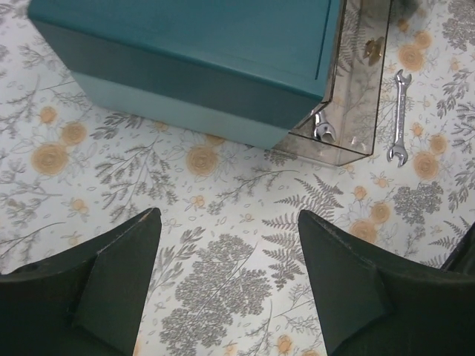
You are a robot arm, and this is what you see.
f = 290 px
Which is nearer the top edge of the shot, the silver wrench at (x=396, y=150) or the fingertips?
the silver wrench at (x=396, y=150)

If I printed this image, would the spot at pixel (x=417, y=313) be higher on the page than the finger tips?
no

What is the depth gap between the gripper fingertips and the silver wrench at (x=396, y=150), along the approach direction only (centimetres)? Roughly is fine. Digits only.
22

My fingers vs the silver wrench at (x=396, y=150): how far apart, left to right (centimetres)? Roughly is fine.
right: 24

